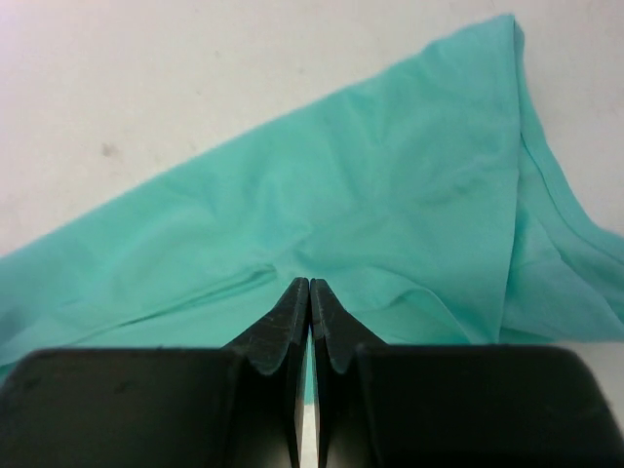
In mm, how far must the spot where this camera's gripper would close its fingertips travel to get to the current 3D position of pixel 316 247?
151

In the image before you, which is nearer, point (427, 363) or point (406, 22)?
point (427, 363)

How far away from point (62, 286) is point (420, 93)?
14.55 inches

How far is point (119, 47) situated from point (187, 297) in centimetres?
26.2

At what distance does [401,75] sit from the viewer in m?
0.29

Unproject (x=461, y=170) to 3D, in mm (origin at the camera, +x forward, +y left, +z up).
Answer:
(277, -110, 45)

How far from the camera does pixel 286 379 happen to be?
0.251 ft

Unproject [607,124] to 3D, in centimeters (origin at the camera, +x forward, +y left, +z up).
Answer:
(25.6, -20.1, 7.3)

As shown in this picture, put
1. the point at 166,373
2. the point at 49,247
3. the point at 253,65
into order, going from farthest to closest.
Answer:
the point at 49,247
the point at 253,65
the point at 166,373

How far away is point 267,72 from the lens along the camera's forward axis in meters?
0.33

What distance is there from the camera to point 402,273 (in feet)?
0.93

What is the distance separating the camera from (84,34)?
0.40 meters

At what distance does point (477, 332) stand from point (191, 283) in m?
0.23

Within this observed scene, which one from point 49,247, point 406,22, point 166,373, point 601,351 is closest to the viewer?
point 166,373

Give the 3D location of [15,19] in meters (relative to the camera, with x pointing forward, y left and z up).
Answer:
(0.427, 0.331, 0.240)

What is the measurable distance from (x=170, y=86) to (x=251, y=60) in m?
0.08

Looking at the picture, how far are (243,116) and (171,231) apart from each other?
0.12 m

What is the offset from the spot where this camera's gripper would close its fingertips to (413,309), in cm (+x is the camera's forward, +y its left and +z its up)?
(12.6, -7.8, -3.7)

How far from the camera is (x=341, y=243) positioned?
296 mm

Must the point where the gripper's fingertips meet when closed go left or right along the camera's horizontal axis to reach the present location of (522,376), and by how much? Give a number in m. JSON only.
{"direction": "right", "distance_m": 0.020}

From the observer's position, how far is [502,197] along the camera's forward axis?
265mm

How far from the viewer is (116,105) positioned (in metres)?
0.38

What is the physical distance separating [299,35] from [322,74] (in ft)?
0.14

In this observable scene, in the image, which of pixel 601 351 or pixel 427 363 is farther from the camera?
pixel 601 351

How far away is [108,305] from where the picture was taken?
353 mm

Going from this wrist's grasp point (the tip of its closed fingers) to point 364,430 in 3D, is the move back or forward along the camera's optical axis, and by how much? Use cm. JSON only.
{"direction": "back", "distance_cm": 11.5}

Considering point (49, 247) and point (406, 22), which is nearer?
point (406, 22)
